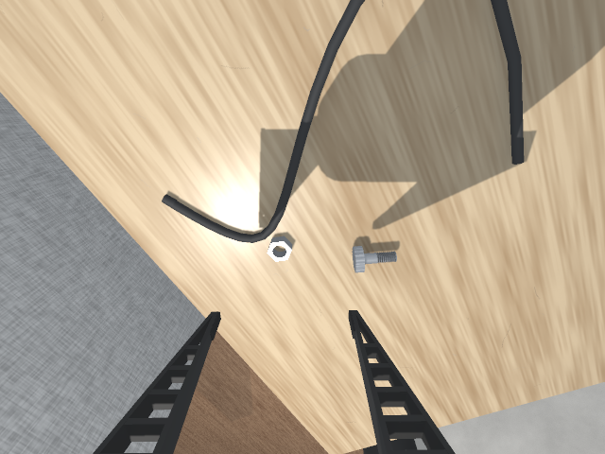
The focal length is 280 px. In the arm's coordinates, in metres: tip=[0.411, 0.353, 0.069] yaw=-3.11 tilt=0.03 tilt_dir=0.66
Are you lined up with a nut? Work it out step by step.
Nut: pixel (277, 253)
Spot straight below the gripper: (290, 254)
Error right in the picture ~ -0.010 m
Error up in the picture ~ 0.003 m
Picture right, in the arm's axes = (cos(yaw), sin(yaw)) = (cos(-3.11), sin(-3.11)) = (-1.000, -0.032)
Picture up, in the arm's axes = (-sin(yaw), cos(yaw)) = (0.032, -1.000)
Move = error right * picture right + error up * picture up = -0.010 * (-1.000, -0.032) + 0.003 * (0.032, -1.000) = (0.010, -0.003) m
Goal = tip + move = (0.411, 0.353) + (0.010, -0.003) = (0.421, 0.350) m
Length of the move = sqrt(0.010**2 + (-0.003)**2) = 0.010 m
Lined up (within 0.02 m)? 0.010 < 0.02, so yes
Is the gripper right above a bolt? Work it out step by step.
Bolt: pixel (370, 258)
Spot straight below the gripper: (290, 254)
Error right in the picture ~ 0.057 m
Error up in the picture ~ 0.005 m
Picture right, in the arm's axes = (cos(yaw), sin(yaw)) = (cos(-3.11), sin(-3.11)) = (-1.000, -0.032)
Picture up, in the arm's axes = (-sin(yaw), cos(yaw)) = (0.032, -1.000)
Move = error right * picture right + error up * picture up = 0.057 * (-1.000, -0.032) + 0.005 * (0.032, -1.000) = (-0.057, -0.007) m
Goal = tip + move = (0.411, 0.353) + (-0.057, -0.007) = (0.354, 0.346) m
Length of the move = sqrt((-0.057)**2 + (-0.007)**2) = 0.057 m
Lined up (within 0.02 m)? 0.057 >= 0.02, so no
